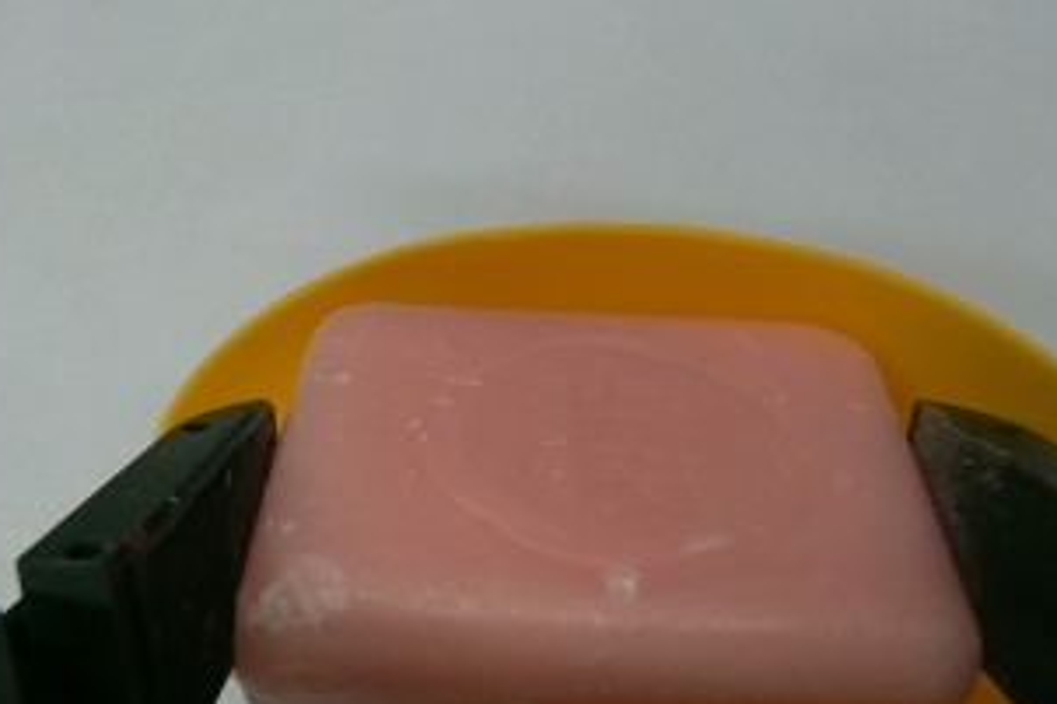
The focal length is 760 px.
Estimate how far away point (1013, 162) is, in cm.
15.7
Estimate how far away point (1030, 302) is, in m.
0.15
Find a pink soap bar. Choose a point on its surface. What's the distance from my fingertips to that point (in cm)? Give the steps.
Where the fingertips would meet: pixel (583, 457), depth: about 11.2 cm
Pink soap bar: pixel (600, 537), depth: about 7.4 cm
Ahead = object depth - fingertip depth = 7.4 - 11.2 = -3.8 cm
Right of the fingertips: about -0.1 cm
Down from the fingertips: about 0.6 cm
Distance = sqrt(ahead^2 + right^2 + down^2) = sqrt((-3.8)^2 + (-0.1)^2 + 0.6^2) = 3.8 cm
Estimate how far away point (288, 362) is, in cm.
9.9
